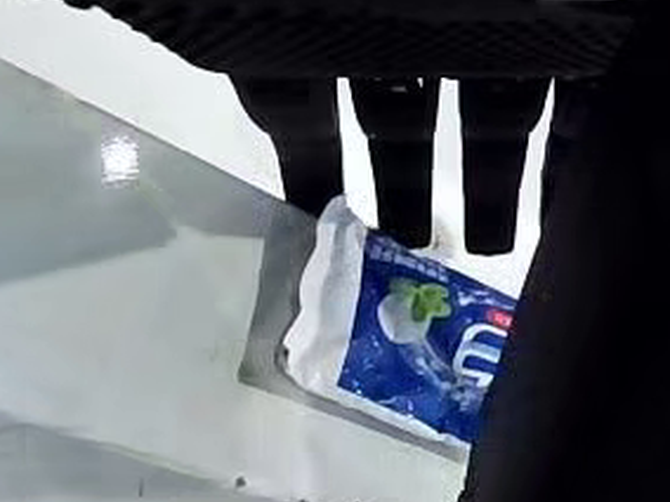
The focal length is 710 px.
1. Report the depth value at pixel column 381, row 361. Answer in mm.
The camera is 155mm from pixel column 381, row 361.
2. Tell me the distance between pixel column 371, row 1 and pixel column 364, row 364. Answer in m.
Somewhere around 0.103m.
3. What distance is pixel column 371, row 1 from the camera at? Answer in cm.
The camera is 6.0cm from pixel column 371, row 1.
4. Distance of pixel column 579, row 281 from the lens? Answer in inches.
Its depth is about 1.9in.
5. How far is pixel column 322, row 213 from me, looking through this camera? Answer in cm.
18.1cm or so.
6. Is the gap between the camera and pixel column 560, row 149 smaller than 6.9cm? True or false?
false
